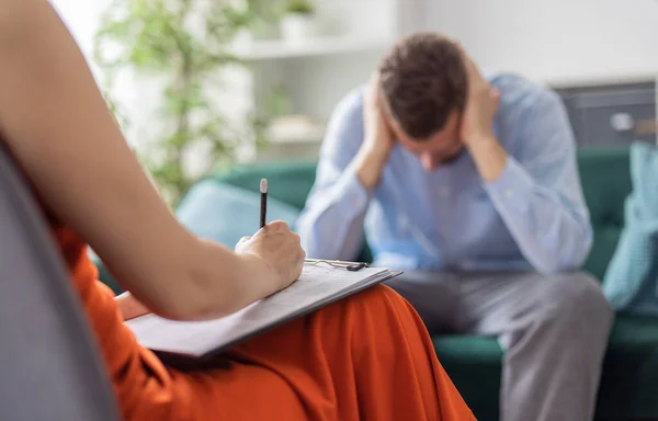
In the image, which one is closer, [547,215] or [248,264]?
[248,264]

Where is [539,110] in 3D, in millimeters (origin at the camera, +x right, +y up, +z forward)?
(474, 227, 1821)

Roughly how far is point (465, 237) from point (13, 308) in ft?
4.61

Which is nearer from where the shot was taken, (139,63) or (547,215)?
(547,215)

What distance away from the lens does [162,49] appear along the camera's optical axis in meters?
2.78

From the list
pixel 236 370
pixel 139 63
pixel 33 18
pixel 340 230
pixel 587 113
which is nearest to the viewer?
pixel 33 18

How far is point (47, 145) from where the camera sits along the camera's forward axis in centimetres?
64

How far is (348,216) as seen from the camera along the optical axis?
6.01ft

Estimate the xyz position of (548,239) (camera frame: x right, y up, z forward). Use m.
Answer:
(0.46, -0.06, 1.69)

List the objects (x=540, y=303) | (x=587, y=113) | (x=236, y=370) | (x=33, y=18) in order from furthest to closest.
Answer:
(x=587, y=113) > (x=540, y=303) > (x=236, y=370) > (x=33, y=18)

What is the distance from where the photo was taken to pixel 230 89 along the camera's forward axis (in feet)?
11.2

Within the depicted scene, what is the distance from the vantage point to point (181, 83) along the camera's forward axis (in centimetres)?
304

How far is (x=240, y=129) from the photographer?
330cm

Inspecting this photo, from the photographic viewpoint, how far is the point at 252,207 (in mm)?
2186

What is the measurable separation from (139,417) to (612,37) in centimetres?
312

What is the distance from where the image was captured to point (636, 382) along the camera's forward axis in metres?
1.62

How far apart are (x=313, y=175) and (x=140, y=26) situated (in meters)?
0.92

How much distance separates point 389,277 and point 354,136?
1.03 meters

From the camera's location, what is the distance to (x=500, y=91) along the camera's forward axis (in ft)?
6.17

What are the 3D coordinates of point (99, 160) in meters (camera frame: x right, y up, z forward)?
(-0.19, 0.04, 0.66)

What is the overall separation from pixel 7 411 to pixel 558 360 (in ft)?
3.60

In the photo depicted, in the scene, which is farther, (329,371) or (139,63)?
(139,63)

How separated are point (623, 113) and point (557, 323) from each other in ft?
6.63
